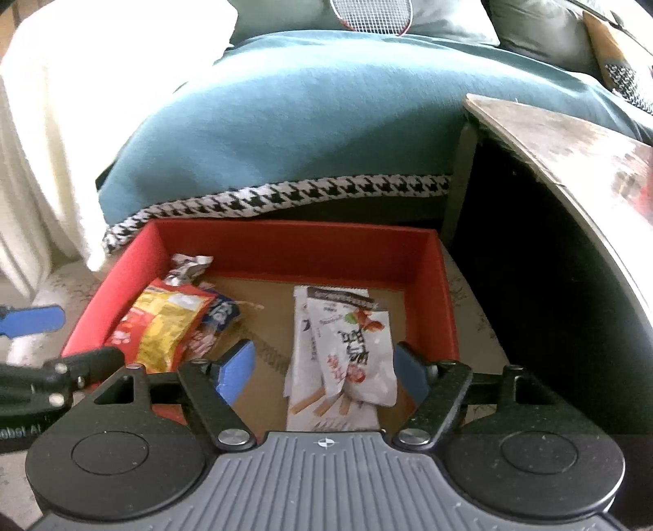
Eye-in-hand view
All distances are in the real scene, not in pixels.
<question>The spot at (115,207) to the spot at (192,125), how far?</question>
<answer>Approximately 119 mm.</answer>
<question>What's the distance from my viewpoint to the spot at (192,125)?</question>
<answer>Approximately 231 mm.</answer>
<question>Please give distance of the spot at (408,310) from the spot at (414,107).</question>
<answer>Approximately 187 mm.</answer>
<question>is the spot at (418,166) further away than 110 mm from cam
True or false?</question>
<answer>True.</answer>
